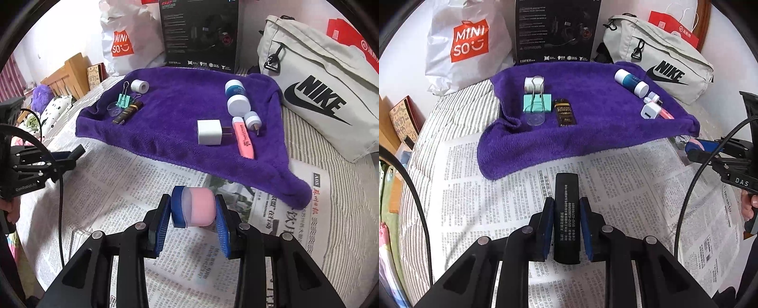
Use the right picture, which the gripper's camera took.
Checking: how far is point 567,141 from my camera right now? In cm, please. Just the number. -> 15.0
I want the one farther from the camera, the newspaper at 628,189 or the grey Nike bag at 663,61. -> grey Nike bag
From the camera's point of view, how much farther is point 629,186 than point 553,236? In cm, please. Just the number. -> 4.6
